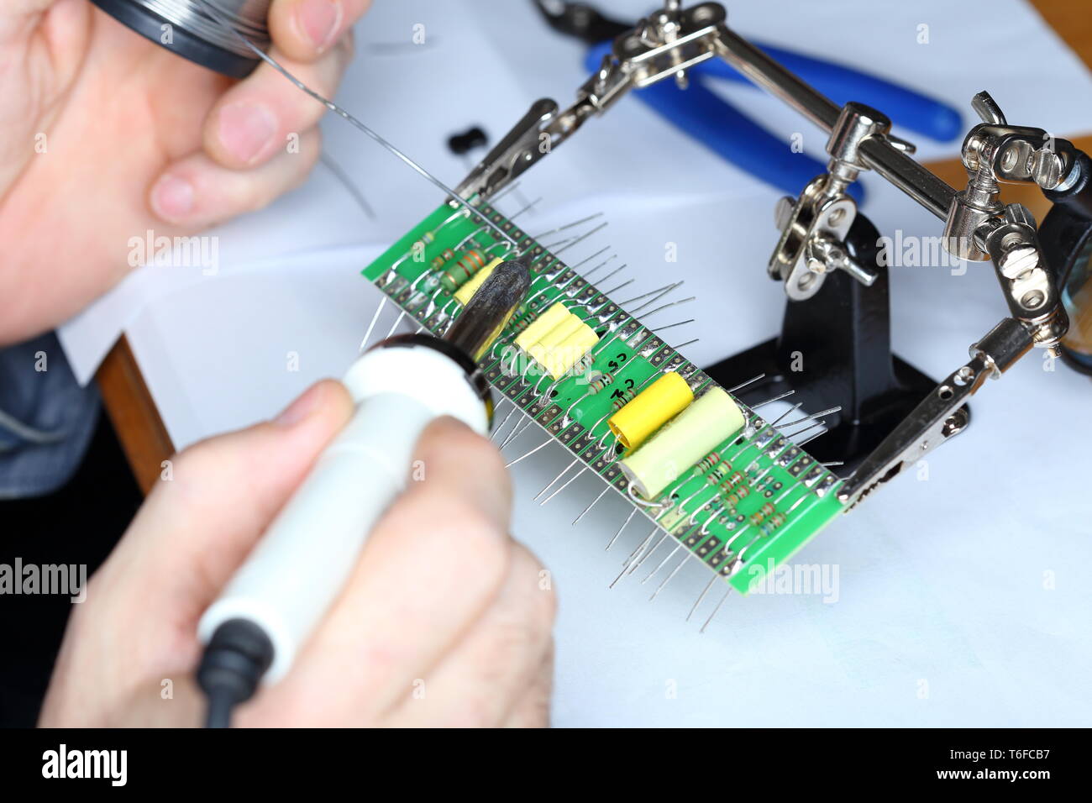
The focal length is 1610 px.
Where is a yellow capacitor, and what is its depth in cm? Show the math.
Location: (683, 443)
Edges: (633, 483), (732, 401)
Span in pixels = √((732 − 633)² + (483 − 401)²) = 129 px
Actual span ≈ 3.0 cm
Distance = focal length × actual span ÷ span in pixels = 1610 × 3.0 ÷ 129 = 37.4 cm
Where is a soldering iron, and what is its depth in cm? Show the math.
Location: (349, 493)
Edges: (211, 726), (512, 260)
Span in pixels = √((512 − 211)² + (726 − 260)²) = 555 px
Actual span ≈ 10.1 cm
Distance = focal length × actual span ÷ span in pixels = 1610 × 10.1 ÷ 555 = 29.3 cm
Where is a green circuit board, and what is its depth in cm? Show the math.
Location: (605, 385)
Edges: (408, 233), (801, 545)
Span in pixels = √((801 − 408)² + (545 − 233)²) = 502 px
Actual span ≈ 12.5 cm
Distance = focal length × actual span ÷ span in pixels = 1610 × 12.5 ÷ 502 = 40.1 cm
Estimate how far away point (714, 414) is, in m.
0.383
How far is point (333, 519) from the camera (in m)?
0.289
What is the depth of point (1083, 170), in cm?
38.2
